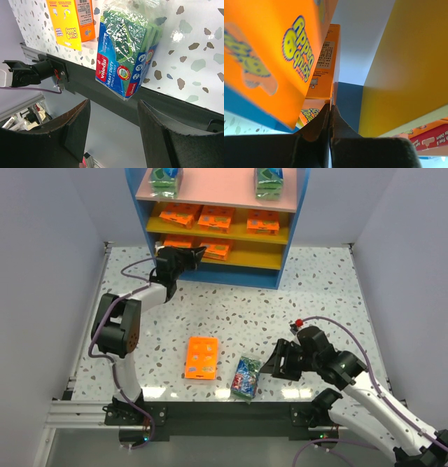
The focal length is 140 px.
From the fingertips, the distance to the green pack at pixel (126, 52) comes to 8.0 cm.
